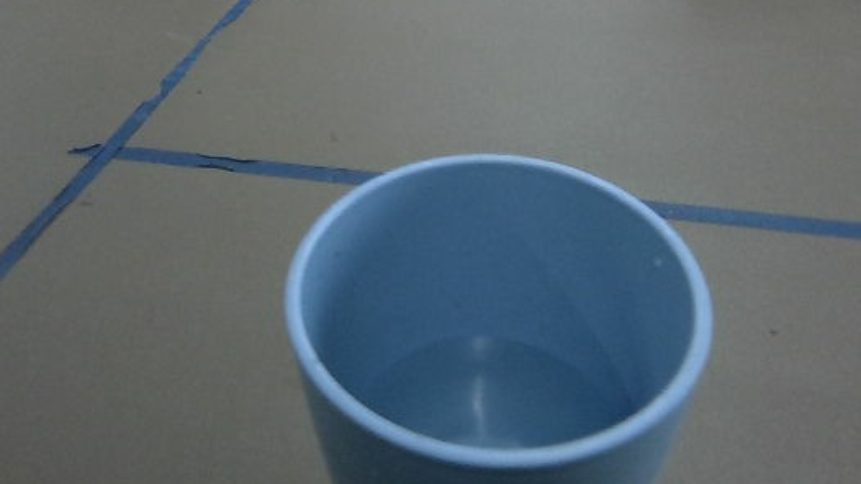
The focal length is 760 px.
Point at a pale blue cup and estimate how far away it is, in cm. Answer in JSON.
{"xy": [501, 324], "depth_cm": 19.7}
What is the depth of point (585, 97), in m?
0.39
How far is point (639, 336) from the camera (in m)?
0.16
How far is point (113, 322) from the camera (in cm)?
27.1
